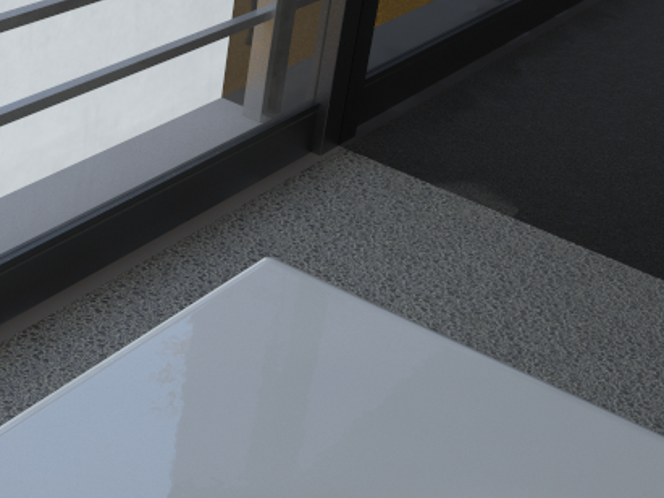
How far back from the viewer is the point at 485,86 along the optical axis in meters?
2.50

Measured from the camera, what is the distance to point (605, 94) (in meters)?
2.38

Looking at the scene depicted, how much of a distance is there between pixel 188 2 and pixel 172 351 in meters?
2.74

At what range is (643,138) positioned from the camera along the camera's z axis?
7.78 ft

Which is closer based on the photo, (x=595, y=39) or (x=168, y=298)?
(x=168, y=298)

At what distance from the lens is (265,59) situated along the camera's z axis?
5922 millimetres

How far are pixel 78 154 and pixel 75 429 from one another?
2.60 meters

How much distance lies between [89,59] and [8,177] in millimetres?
390

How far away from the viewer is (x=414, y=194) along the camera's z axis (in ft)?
8.49

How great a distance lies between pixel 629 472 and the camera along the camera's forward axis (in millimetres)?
1126

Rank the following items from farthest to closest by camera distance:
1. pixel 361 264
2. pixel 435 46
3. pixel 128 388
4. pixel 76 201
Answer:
pixel 76 201 → pixel 435 46 → pixel 361 264 → pixel 128 388

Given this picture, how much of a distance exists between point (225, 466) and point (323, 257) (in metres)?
1.29

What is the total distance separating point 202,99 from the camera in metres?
3.93

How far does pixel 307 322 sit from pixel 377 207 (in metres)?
1.29

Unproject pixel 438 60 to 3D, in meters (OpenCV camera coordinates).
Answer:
(0.19, -0.33, 2.53)

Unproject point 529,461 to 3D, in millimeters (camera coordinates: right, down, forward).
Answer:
(153, 165, 1122)

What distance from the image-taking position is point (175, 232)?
235 cm

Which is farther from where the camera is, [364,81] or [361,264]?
[364,81]

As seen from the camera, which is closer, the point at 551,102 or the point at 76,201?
the point at 551,102

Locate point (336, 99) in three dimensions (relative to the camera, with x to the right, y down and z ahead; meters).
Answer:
(0.01, -0.28, 2.63)

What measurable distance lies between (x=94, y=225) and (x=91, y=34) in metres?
1.51

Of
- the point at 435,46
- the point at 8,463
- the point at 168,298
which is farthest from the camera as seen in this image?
the point at 435,46

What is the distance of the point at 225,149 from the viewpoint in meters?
2.40
